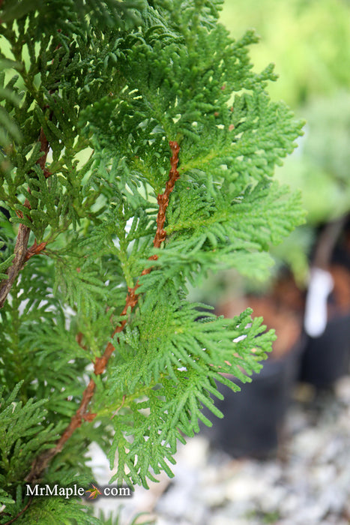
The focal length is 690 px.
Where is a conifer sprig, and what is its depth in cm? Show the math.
Pixel: (109, 348)
Endpoints: (34, 480), (178, 147)
Apparent size = sqrt((178 - 34)**2 + (480 - 147)**2) = 363 px
Physical size ~ 19.8 cm
Depth = focal length * physical size / apparent size = 690 * 19.8 / 363 = 37.6 cm
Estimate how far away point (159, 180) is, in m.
0.345
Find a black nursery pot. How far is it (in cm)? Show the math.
Pixel: (256, 409)
Endpoints: (225, 451), (303, 338)
Apparent size = sqrt((303 - 225)**2 + (451 - 338)**2) = 137 px
Physical size ~ 17.2 cm
Depth = focal length * physical size / apparent size = 690 * 17.2 / 137 = 86.6 cm
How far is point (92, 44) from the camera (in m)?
0.340
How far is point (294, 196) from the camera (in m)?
0.318
